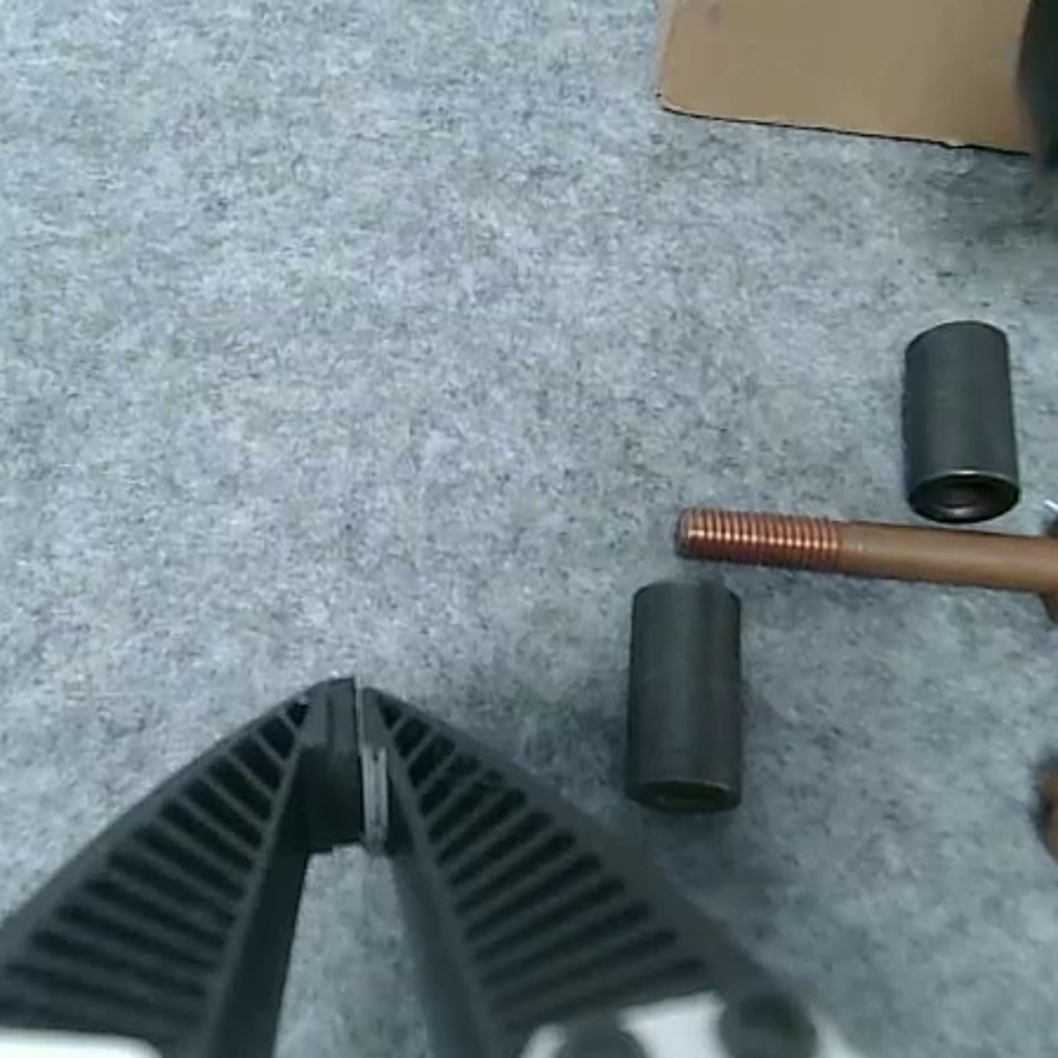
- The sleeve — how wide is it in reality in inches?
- 0.6 in
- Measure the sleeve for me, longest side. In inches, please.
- 1.2 in
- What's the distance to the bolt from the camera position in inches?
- 5.9 in
